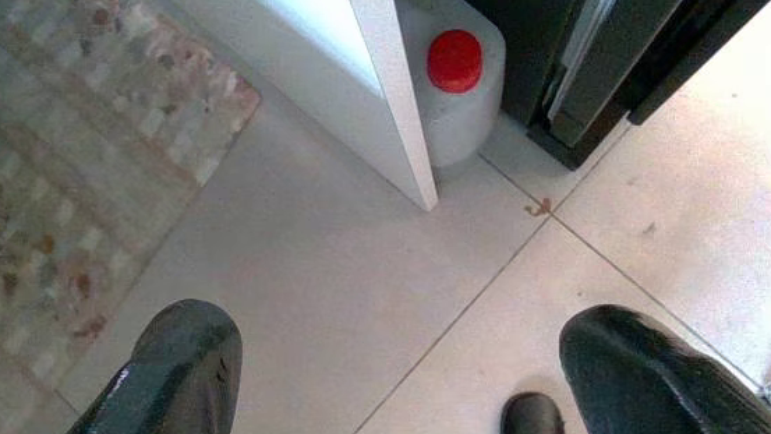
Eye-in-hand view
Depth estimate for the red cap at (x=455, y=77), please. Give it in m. I'd estimate 0.424 metres.
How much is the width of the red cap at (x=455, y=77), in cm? I'd say 4.2 centimetres.
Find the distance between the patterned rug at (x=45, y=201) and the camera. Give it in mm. 761 millimetres or so.
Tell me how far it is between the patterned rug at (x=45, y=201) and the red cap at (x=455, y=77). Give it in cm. Looks like 60.4 centimetres.
